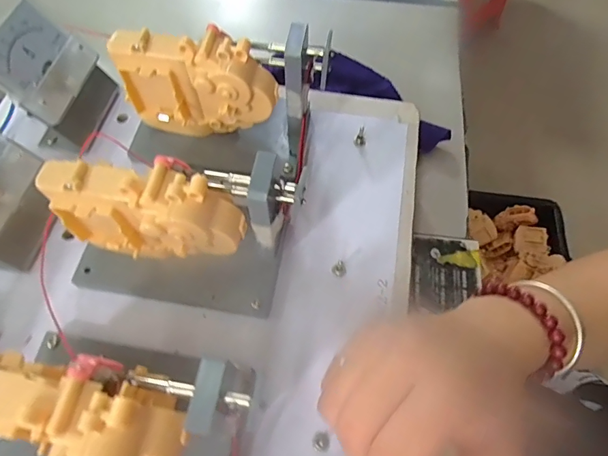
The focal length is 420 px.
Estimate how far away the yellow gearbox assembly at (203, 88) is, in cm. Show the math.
Endpoints: (123, 83), (275, 80)
Actual size ≈ 9.7 cm
Size in pixels = sqrt((275 - 123)^2 + (83 - 80)^2) = 152 px
Distance from the camera = focal length * actual size / size in pixels = 420 * 9.7 / 152 = 26.8 cm
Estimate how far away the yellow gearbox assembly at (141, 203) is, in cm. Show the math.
Endpoints: (49, 207), (245, 216)
Actual size ≈ 10.5 cm
Size in pixels = sqrt((245 - 49)^2 + (216 - 207)^2) = 196 px
Distance from the camera = focal length * actual size / size in pixels = 420 * 10.5 / 196 = 22.5 cm
